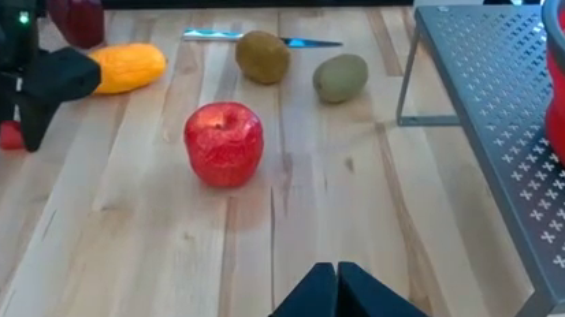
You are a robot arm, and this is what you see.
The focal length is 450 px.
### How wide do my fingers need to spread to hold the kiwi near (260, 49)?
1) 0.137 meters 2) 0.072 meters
2

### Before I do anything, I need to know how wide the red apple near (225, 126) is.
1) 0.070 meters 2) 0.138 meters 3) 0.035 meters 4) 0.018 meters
1

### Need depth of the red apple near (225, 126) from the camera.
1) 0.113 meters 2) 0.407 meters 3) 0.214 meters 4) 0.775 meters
2

